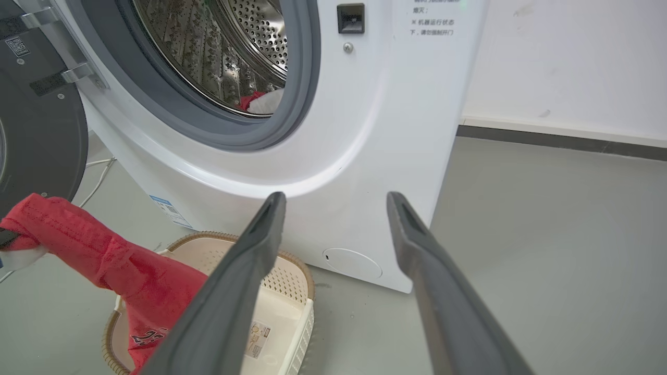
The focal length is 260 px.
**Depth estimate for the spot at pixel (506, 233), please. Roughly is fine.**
Somewhere near 59 centimetres.

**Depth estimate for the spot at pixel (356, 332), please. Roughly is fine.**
Somewhere near 48 centimetres.

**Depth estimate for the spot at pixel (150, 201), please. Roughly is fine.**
Somewhere near 81 centimetres.

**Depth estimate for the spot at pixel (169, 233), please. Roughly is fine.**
Somewhere near 70 centimetres.

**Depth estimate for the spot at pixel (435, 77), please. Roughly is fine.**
Somewhere near 20 centimetres.

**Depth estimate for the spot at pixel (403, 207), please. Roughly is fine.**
Somewhere near 10 centimetres.

